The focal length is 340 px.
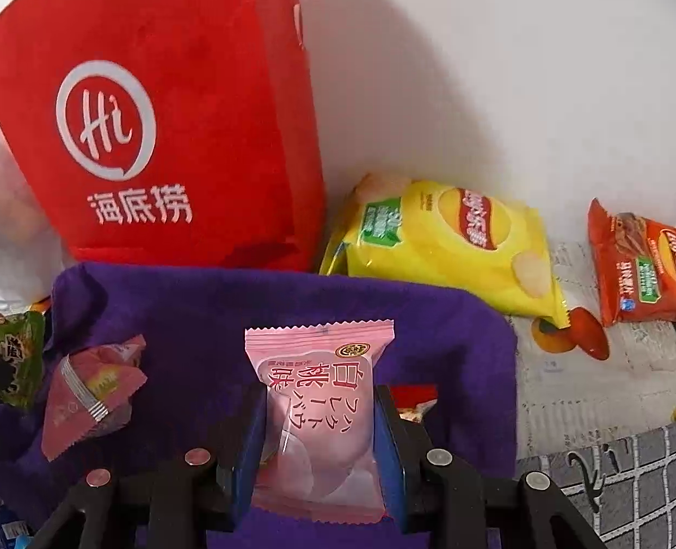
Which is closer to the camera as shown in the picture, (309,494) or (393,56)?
(309,494)

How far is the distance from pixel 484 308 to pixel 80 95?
27.7 cm

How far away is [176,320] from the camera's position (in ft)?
0.750

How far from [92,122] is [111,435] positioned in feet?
0.652

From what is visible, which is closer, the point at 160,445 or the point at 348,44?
the point at 160,445

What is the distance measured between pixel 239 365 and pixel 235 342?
0.018 m

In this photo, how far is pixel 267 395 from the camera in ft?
0.347

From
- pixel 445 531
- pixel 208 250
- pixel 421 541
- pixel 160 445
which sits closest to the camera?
pixel 445 531

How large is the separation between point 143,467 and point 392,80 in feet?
1.062

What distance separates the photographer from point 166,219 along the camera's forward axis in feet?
0.652

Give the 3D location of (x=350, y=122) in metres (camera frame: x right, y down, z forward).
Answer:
(0.011, -0.128, 0.262)

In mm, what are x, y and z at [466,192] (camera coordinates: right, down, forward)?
(106, -68, 257)

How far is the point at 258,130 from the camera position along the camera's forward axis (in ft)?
0.491

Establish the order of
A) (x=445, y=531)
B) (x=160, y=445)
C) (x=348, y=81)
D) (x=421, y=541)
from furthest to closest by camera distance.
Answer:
(x=348, y=81), (x=160, y=445), (x=421, y=541), (x=445, y=531)

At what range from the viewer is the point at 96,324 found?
0.229 meters

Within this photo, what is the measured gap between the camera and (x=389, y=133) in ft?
0.871

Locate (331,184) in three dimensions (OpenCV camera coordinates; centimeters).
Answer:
(-0.6, -8.3, 29.9)

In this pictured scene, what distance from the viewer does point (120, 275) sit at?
233 mm

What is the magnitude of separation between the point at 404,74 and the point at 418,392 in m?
0.230

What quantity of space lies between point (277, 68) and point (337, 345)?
12.9 cm

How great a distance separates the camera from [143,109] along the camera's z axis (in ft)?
0.466

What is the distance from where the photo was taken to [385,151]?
277 millimetres

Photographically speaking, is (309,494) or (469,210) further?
(469,210)
